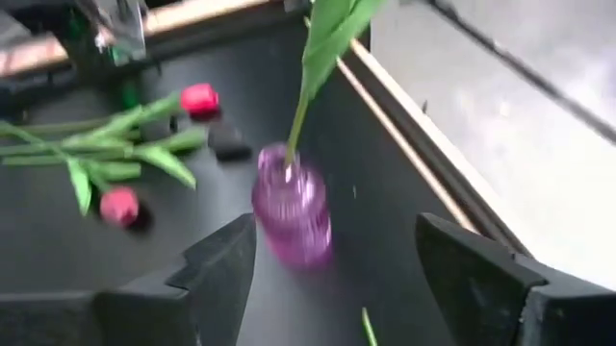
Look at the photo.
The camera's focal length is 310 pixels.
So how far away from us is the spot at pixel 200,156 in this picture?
Approximately 39.7cm.
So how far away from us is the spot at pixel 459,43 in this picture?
Approximately 188.0cm.
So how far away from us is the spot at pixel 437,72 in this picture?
Approximately 174.5cm.
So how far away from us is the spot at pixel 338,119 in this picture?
Approximately 41.4cm.
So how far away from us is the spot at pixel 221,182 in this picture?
Approximately 37.0cm.
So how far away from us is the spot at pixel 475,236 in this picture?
Approximately 8.5cm.
